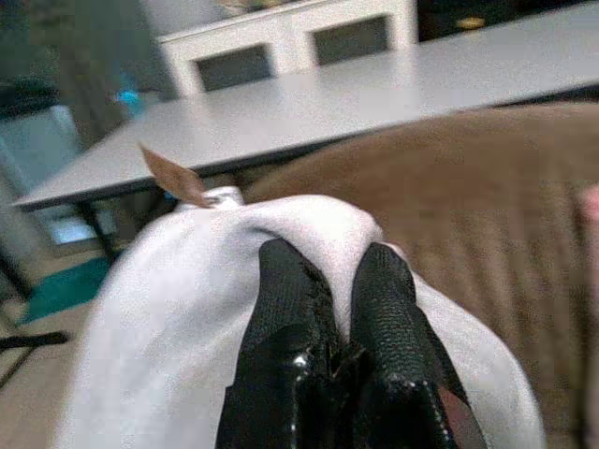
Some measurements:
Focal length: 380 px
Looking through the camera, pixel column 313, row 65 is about 41.7in away.
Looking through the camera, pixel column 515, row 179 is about 14.7in away.
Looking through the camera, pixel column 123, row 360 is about 4.5in away.
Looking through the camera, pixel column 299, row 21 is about 39.9in away.
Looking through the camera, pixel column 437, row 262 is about 14.6in away.
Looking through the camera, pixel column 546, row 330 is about 14.2in away.
